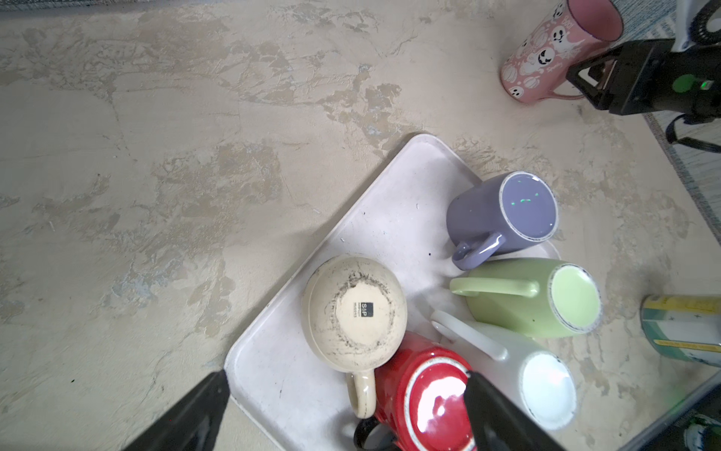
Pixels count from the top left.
Q1. If the gripper was sweeping leftward in the camera view to line up with the white mug at column 546, row 390 and stopped now, which describes its error, overshot or stopped short?
A: overshot
B: stopped short
A1. A

Q2. Which way would a fan aimed from the purple mug at column 507, row 211 at the cream mug at column 355, row 313 push the air, right or left as seen by the camera?
A: left
B: right
A2. A

Q3. From the camera's view, which side of the purple mug at column 507, row 211 should I push, right or left, to slide it toward the cream mug at column 355, row 313?
A: right
B: left
A3. A

Q4. Rotate this image 180 degrees: would the red mug at column 429, row 402 then appear higher than the purple mug at column 507, row 211?
A: no
B: yes
A4. B

Q5. If you average the pixel positions of the white mug at column 546, row 390 and the red mug at column 429, row 402, is the result to the left or right of the red mug at column 429, row 402?
A: left
B: right
A5. B

Q6. Using top-left origin pixel coordinates, which of the red mug at column 429, row 402 or the green mug at column 565, row 300 has the minimum vertical coordinate?
A: the green mug
B: the red mug
A6. A

